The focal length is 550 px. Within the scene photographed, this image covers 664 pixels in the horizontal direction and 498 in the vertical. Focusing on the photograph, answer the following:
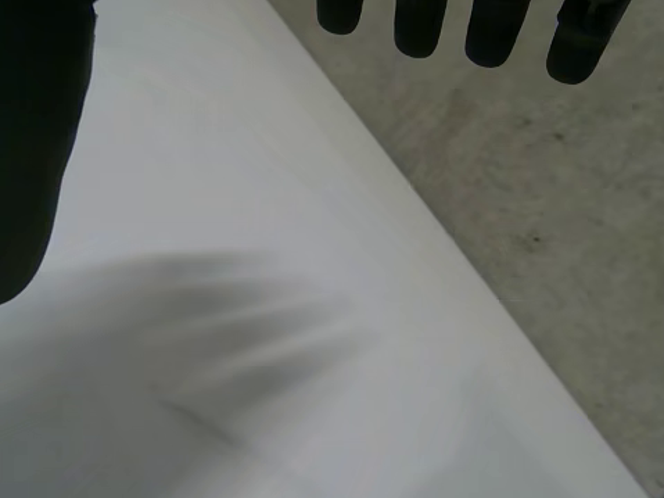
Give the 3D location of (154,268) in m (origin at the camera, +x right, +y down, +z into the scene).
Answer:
(-0.080, 0.009, 0.245)

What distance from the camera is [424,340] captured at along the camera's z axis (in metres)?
0.41

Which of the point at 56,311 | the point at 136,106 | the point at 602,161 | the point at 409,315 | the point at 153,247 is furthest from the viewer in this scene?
the point at 602,161

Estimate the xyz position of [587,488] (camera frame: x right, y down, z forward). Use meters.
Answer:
(0.214, 0.202, 0.460)

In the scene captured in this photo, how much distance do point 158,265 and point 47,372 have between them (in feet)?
0.26

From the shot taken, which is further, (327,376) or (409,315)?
(409,315)

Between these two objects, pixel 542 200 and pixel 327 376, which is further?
pixel 542 200

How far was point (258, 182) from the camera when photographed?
1.228 ft

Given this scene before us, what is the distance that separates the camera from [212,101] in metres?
0.40

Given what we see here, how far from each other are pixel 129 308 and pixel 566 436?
444mm

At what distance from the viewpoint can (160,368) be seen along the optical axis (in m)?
0.21

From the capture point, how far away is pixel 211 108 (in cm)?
39.3

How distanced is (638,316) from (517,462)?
11.25 inches

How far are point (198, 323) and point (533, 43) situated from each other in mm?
548

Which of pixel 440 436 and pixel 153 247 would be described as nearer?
pixel 153 247

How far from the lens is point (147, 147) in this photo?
30.1 centimetres

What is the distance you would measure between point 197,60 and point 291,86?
0.539 feet

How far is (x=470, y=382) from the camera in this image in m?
0.42

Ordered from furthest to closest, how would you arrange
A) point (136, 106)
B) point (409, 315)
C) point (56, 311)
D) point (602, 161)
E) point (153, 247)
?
point (602, 161) → point (409, 315) → point (136, 106) → point (153, 247) → point (56, 311)

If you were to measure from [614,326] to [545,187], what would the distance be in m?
0.17

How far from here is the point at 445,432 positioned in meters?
0.34

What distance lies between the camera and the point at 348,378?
301mm

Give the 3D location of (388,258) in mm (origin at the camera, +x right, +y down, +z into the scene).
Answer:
(48, 8, 464)
